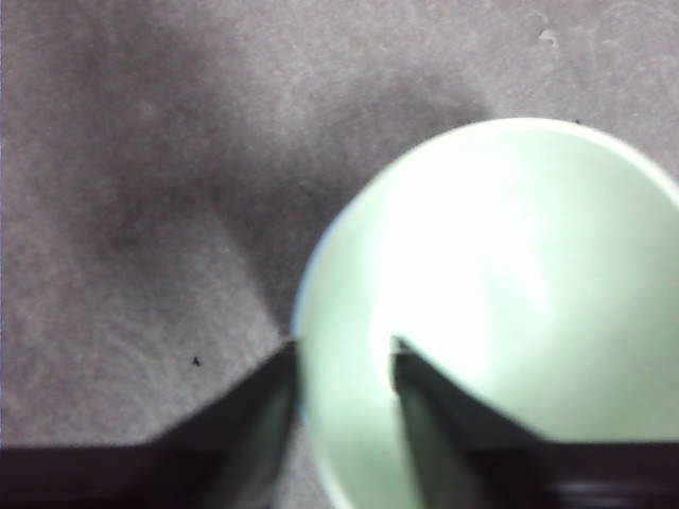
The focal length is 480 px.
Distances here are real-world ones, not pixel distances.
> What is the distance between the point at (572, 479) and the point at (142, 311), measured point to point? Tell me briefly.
About 18.2 centimetres.
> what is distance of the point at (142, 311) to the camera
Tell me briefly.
I'd estimate 19.8 centimetres.
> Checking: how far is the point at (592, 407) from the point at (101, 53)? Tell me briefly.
Around 24.5 centimetres, point to point.
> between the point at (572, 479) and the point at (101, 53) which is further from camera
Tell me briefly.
the point at (101, 53)
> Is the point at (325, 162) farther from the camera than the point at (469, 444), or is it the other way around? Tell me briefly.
The point at (325, 162) is the more distant one.
